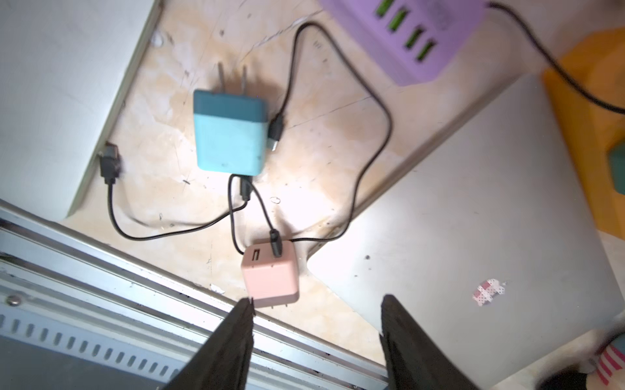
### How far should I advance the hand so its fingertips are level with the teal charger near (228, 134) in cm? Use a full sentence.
The fingertips would draw level with the teal charger near (228, 134) after a forward move of 7.0 cm.

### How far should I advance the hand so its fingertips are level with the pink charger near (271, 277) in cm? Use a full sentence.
The fingertips would draw level with the pink charger near (271, 277) after a forward move of 5.8 cm.

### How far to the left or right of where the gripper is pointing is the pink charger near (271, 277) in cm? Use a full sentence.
Lining my fingers up with the pink charger near (271, 277) takes a sideways move of 3.4 cm to the left.

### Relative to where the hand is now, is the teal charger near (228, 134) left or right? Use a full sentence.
For alignment with the teal charger near (228, 134), the direction of travel is left.

